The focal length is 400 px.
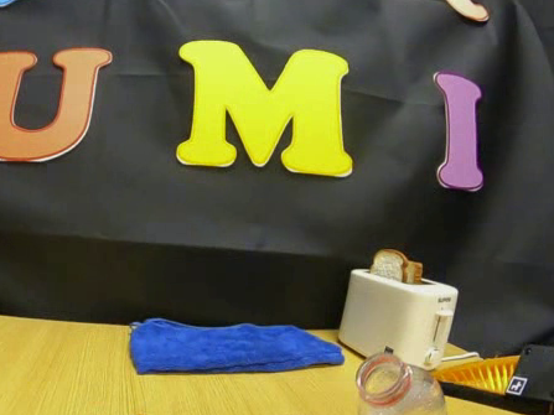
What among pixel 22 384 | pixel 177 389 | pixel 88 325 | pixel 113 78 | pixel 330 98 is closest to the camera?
pixel 22 384

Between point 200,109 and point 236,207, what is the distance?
21.4 centimetres

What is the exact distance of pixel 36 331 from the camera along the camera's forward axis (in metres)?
0.502

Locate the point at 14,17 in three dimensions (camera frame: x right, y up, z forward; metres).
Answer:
(-0.513, 0.515, 0.637)

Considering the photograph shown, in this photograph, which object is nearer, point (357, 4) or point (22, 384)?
point (22, 384)

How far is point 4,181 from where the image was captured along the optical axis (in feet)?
1.877

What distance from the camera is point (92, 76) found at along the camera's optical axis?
2.174 feet

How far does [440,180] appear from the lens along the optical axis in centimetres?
81.2

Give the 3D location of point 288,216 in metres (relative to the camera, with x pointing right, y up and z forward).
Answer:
(0.021, -0.017, 0.715)

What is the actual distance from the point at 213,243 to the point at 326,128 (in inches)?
13.16

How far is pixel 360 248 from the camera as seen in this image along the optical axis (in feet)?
2.477

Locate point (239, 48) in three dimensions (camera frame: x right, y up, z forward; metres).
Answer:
(-0.046, 0.358, 0.732)

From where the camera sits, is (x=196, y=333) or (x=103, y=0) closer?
(x=196, y=333)

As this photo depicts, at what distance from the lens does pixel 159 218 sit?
2.121 feet

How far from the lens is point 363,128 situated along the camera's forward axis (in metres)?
0.776

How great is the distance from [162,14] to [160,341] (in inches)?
28.15

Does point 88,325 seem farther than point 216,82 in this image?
No

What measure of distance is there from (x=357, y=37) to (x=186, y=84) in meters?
0.417

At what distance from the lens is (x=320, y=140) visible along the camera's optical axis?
74.7 centimetres

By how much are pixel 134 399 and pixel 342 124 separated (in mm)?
649

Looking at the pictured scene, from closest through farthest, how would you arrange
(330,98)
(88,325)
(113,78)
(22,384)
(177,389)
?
(22,384) → (177,389) → (88,325) → (113,78) → (330,98)

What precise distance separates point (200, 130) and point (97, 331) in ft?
1.441

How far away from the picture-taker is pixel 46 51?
64.8cm
